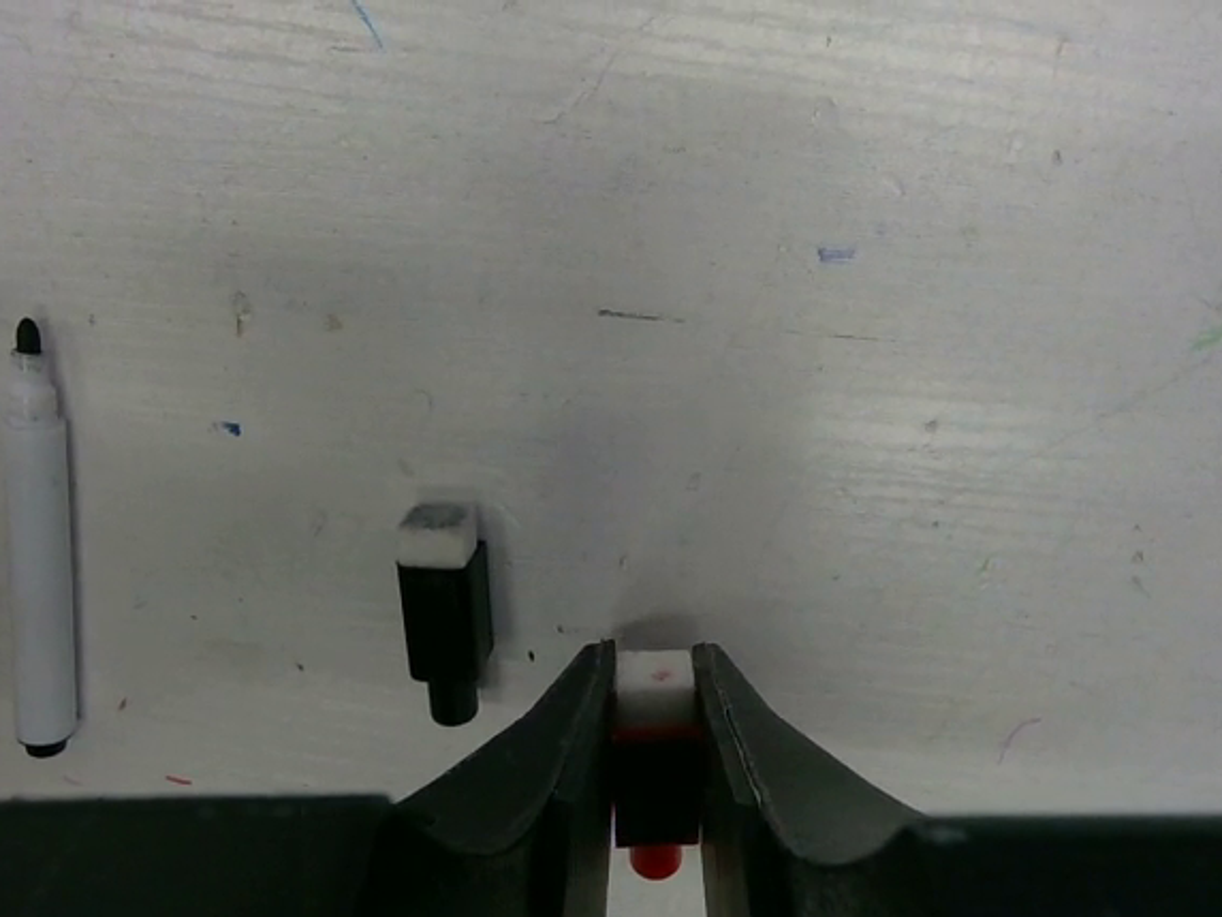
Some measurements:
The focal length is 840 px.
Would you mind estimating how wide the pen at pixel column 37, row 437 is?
My estimate is 1.1 cm.
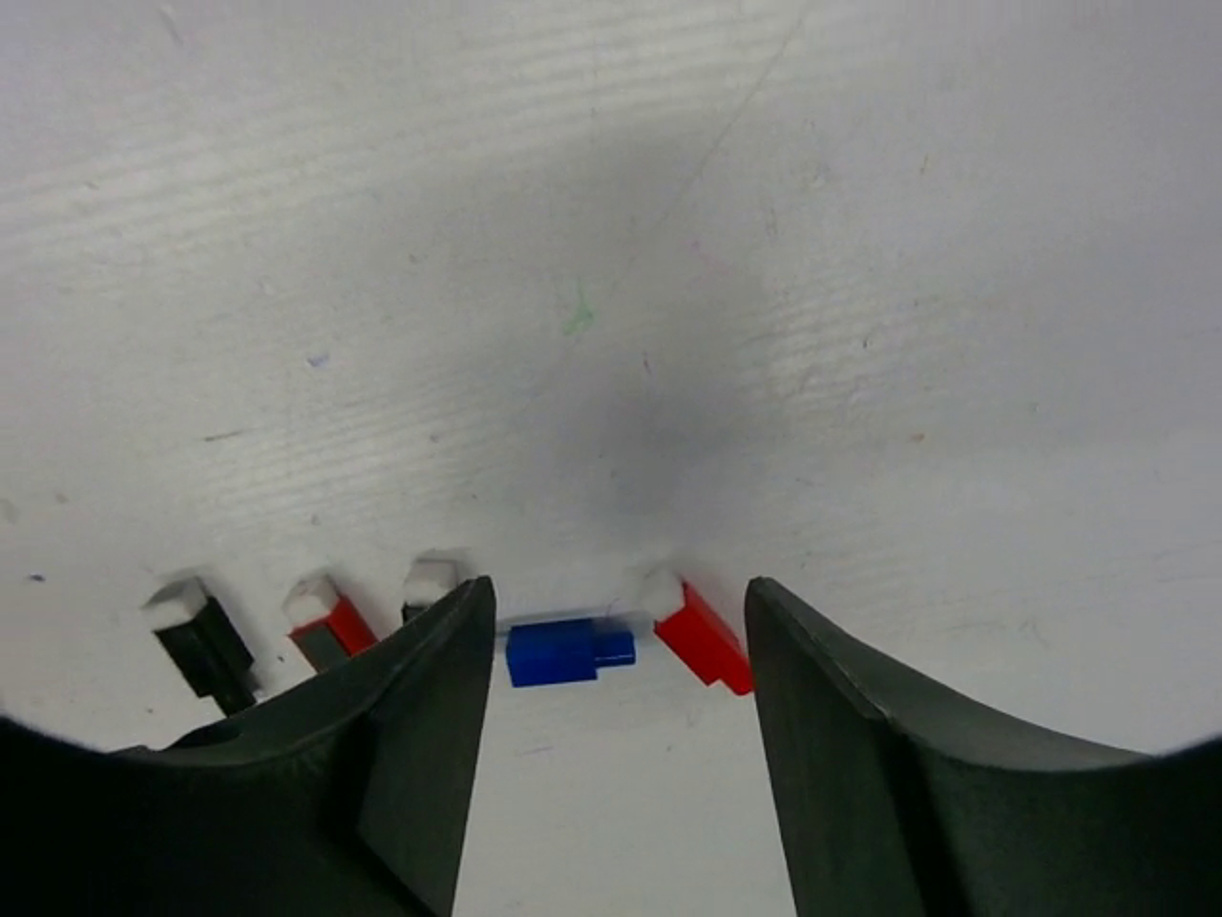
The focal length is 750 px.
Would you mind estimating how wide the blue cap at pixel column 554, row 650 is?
My estimate is 1.6 cm.
